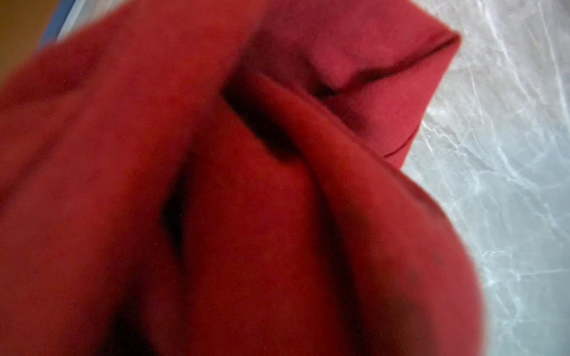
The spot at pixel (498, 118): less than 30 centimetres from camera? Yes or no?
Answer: yes
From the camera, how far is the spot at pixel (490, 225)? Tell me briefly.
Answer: In this image, the depth of the spot at pixel (490, 225) is roughly 14.0 centimetres.
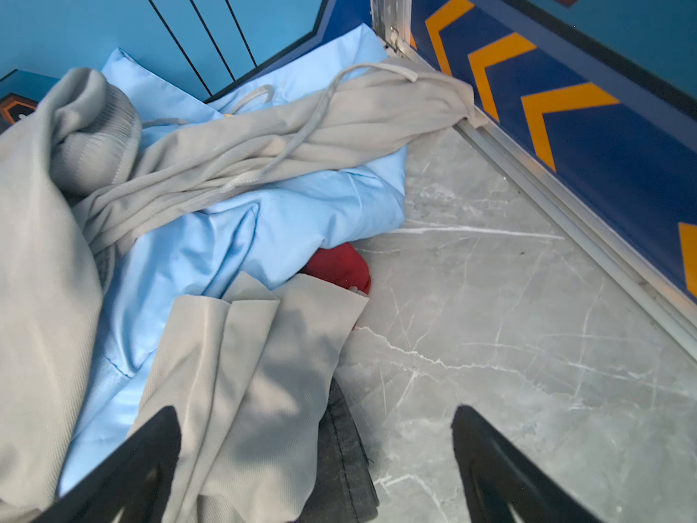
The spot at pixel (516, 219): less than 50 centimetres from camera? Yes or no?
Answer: yes
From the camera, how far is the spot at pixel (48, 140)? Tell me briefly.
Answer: In this image, the depth of the spot at pixel (48, 140) is roughly 14.8 centimetres.
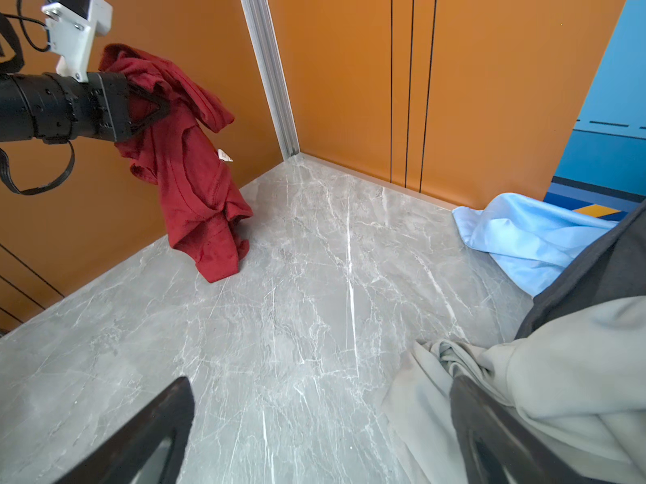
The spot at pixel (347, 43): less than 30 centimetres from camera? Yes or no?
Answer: no
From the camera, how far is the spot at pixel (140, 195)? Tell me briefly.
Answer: In this image, the depth of the spot at pixel (140, 195) is roughly 59.5 centimetres.
